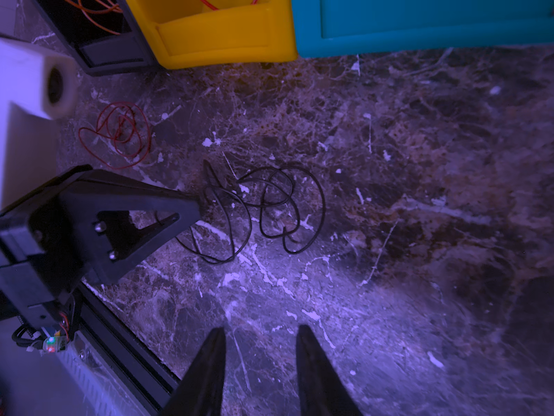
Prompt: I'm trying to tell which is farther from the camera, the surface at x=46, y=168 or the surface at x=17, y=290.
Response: The surface at x=46, y=168

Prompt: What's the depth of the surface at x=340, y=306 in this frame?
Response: 16.3 centimeters

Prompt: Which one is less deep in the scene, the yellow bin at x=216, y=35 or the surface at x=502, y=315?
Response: The surface at x=502, y=315

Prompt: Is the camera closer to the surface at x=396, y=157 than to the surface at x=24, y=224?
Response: No

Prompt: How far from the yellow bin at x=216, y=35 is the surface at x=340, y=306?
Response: 19.0 centimeters

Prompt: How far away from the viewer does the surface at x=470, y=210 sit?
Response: 13.4 centimeters

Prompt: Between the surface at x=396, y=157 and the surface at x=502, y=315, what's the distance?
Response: 9.5 centimeters

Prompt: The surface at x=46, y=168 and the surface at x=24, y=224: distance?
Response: 5.9 centimeters

